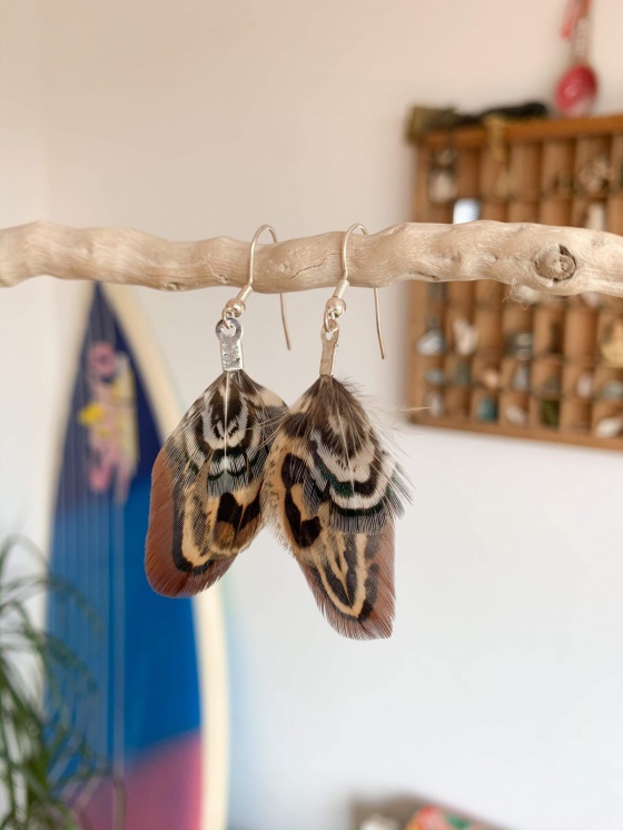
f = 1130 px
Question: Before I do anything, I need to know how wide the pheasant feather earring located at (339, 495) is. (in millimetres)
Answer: ~28 millimetres.

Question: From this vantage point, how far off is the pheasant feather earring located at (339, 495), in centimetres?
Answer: ~22.1 centimetres.

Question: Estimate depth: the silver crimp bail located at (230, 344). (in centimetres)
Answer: ~23.5 centimetres.

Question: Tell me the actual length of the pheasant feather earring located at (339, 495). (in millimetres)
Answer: ~80 millimetres.

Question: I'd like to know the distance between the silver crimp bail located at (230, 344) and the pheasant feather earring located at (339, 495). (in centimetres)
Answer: ~4.0 centimetres.

